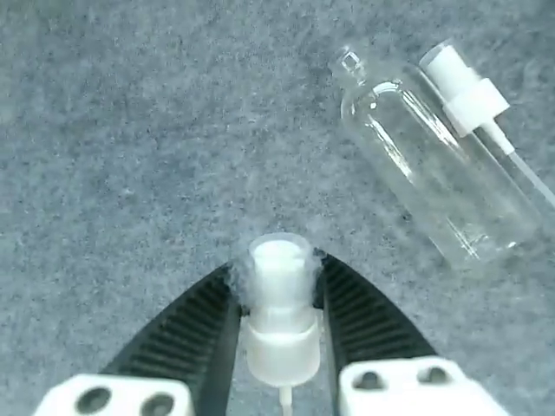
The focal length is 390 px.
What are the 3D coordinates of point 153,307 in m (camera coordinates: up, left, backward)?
(-0.061, 0.075, -0.240)

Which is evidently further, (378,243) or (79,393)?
(378,243)

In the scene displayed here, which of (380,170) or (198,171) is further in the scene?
(198,171)

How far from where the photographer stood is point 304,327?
11.8 cm

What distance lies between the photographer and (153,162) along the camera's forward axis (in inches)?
9.23

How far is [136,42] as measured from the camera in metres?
0.232

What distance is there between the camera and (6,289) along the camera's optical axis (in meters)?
0.269

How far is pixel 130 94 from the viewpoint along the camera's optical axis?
0.235 meters

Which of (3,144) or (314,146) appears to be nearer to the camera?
(314,146)

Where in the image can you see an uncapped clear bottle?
(438, 185)

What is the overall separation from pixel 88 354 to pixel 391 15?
0.878 ft

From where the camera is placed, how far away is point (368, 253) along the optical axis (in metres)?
0.205

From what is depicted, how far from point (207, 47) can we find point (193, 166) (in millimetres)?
67

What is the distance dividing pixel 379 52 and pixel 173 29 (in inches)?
4.60

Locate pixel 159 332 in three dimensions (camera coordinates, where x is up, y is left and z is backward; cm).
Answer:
(-3.0, 2.8, -9.3)

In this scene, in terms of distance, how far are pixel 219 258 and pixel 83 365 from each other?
0.397 ft

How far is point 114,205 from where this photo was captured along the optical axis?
24.3 cm

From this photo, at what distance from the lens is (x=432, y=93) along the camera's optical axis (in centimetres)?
19.3
